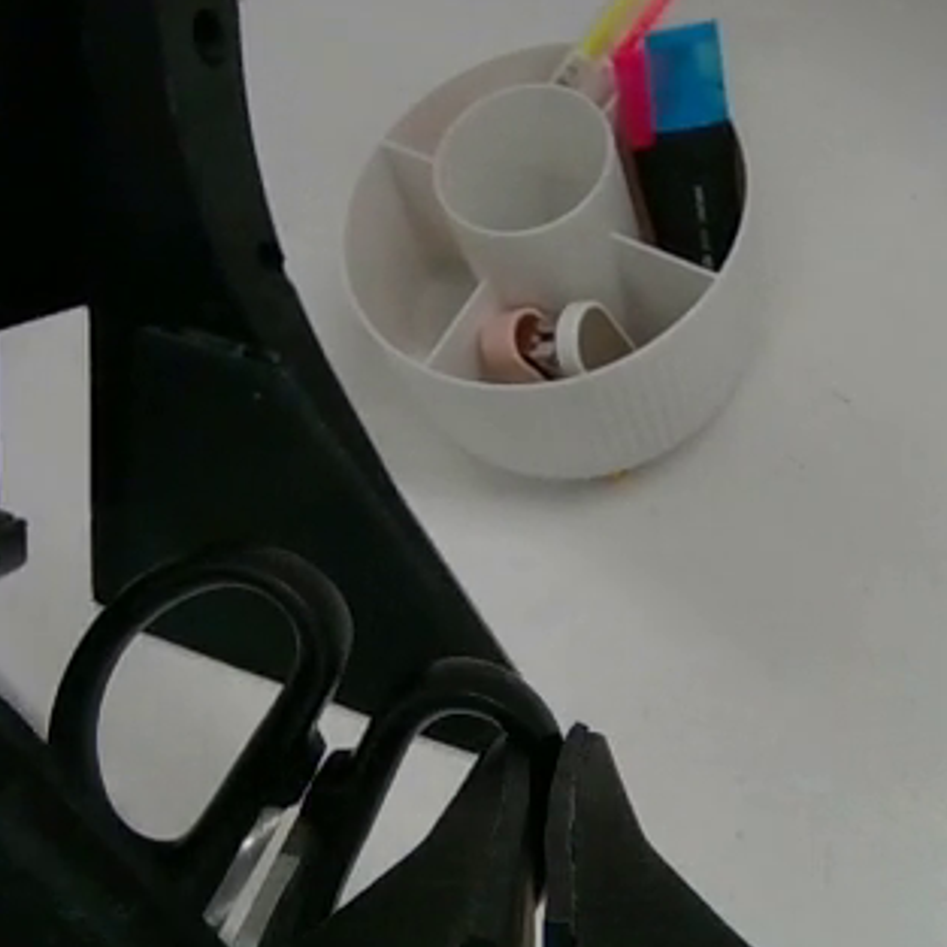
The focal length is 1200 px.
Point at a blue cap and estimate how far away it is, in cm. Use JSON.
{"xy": [688, 55], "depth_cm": 39.3}
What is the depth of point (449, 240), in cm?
44.2
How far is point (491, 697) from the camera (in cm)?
14.7
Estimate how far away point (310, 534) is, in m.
0.18
